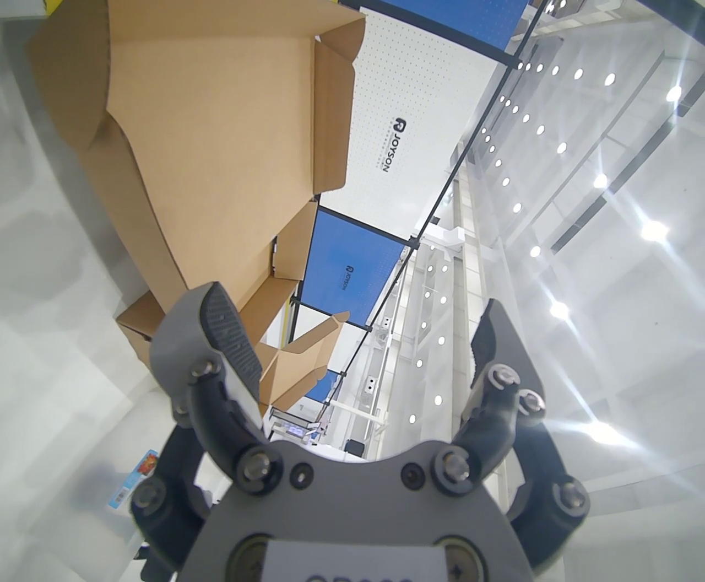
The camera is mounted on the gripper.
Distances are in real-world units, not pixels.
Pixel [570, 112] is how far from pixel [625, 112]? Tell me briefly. ~1.21 m
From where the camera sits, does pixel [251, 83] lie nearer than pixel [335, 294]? yes
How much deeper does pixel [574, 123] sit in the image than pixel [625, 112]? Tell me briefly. Close to 0.89 m.
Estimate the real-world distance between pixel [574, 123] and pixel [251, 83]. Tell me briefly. Best guess: 6.30 m.
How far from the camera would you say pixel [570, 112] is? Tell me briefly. 4.44 m.
